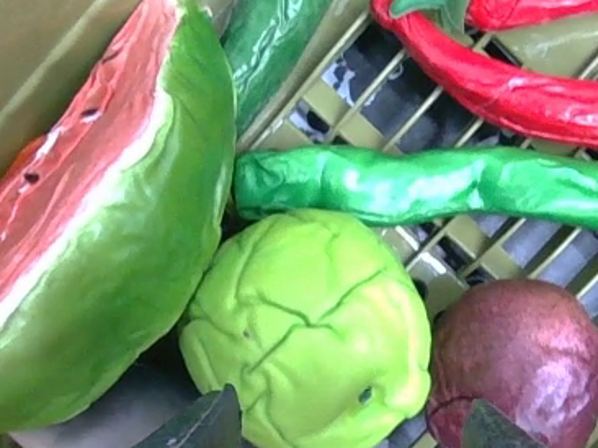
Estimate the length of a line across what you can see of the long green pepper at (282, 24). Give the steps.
Actual size ≈ 2.3 cm
Opposite edges: (236, 3), (310, 37)
Size in pixels = √((310 - 236)² + (37 - 3)²) = 81 px
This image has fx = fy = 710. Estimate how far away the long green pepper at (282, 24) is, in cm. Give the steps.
Distance = focal length · actual size / size in pixels = 710 · 2.3 / 81 = 20.2 cm
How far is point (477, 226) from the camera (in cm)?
23.7
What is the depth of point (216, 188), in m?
0.18
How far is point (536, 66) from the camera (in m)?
0.23
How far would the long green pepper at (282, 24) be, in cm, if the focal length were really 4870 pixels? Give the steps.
Distance = focal length · actual size / size in pixels = 4870 · 2.3 / 81 = 138.3 cm
